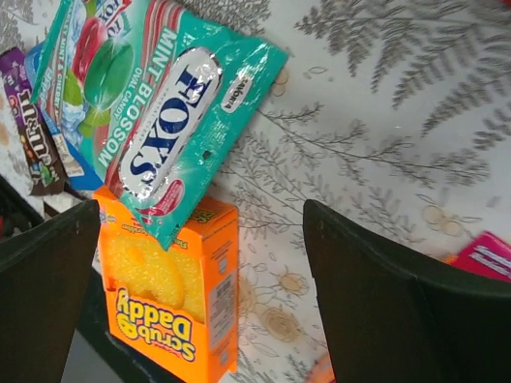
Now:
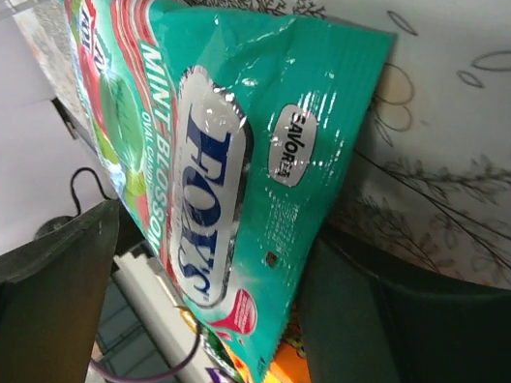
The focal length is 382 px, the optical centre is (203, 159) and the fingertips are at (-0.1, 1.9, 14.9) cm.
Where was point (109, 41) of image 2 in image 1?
[135, 21]
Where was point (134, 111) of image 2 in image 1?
[128, 66]
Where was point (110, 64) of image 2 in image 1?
[125, 34]
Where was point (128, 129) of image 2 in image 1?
[113, 78]
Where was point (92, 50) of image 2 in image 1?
[109, 23]
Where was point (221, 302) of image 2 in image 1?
[156, 191]
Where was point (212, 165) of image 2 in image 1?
[194, 95]
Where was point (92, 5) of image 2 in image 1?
out of view
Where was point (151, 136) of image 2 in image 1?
[135, 84]
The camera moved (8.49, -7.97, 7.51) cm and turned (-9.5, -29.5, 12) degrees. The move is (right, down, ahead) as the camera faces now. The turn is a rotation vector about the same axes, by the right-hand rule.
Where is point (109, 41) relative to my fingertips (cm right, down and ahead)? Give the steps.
In image 1: (135, 21)
Lens distortion: small
Corrected for the turn = (135, 21) rotated by (9.5, 29.5, -12) degrees = (300, -64)
Parallax in x = 300 - 109 = 191 px
Pixels from centre = 300 - 203 = 97 px
Depth = (focal length * move right - pixels from centre * move ahead) / parallax = (382 * 8.49 - 97 * 7.51) / 191 = (3243.18 - 728.47) / 191 = 2514.71 / 191 = 13.2 cm
Right of the camera = (x - centre x) * depth / focal length = (109 - 203) * 13.2 / 382 = -3.2 cm
Down from the camera = (y - centre y) * depth / focal length = (41 - 159) * 13.2 / 382 = -4.1 cm
From the fingertips = (right, down, depth) - fingertips = (-3.2, -4.1, 13.2) - (-0.1, 1.9, 14.9) = (-3.1, -6.0, -1.7) cm
Between the fingers? no
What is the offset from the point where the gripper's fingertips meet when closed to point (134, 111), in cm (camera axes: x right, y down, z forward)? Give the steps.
In image 1: (128, 66)
Lens distortion: small
Corrected for the turn = (128, 66) rotated by (9.5, 29.5, -12) degrees = (303, -11)
Parallax in x = 303 - 134 = 169 px
Pixels from centre = 303 - 203 = 100 px
Depth = (focal length * move right - pixels from centre * move ahead) / parallax = (382 * 8.49 - 100 * 7.51) / 169 = (3243.18 - 751) / 169 = 2492.18 / 169 = 14.7 cm
Right of the camera = (x - centre x) * depth / focal length = (134 - 203) * 14.7 / 382 = -2.7 cm
Down from the camera = (y - centre y) * depth / focal length = (111 - 159) * 14.7 / 382 = -1.8 cm
From the fingertips = (right, down, depth) - fingertips = (-2.7, -1.8, 14.7) - (-0.1, 1.9, 14.9) = (-2.6, -3.7, -0.2) cm
Between the fingers? no
